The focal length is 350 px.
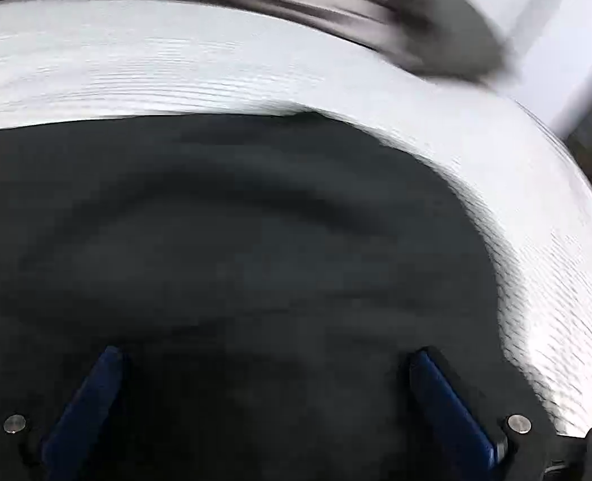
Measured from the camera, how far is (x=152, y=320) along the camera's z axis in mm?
111

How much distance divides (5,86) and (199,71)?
0.160 meters

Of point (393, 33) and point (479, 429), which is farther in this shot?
point (393, 33)

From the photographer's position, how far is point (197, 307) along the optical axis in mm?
119

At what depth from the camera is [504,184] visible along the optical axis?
0.301 m

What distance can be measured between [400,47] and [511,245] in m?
0.430

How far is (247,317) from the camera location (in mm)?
122

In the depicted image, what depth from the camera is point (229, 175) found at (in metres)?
0.159

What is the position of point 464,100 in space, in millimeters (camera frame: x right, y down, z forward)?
(256, -210, 447)

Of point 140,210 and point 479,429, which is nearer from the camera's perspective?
point 479,429

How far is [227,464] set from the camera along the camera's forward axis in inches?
3.45

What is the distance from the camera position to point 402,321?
138 millimetres

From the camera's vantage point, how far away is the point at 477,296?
0.545 ft

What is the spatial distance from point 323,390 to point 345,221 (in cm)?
8.2

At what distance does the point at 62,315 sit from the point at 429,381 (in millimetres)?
129

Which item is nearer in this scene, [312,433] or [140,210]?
[312,433]

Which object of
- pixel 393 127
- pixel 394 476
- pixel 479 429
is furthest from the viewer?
pixel 393 127

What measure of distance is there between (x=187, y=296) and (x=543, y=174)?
18.22 inches

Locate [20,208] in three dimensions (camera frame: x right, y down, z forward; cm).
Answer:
(-12.4, -1.6, 12.0)

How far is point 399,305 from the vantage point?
0.472 ft

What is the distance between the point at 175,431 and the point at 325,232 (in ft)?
0.341

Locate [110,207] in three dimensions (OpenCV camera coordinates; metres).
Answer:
(-0.079, -0.015, 0.134)

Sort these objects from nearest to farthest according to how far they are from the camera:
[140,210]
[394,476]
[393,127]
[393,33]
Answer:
[394,476]
[140,210]
[393,127]
[393,33]
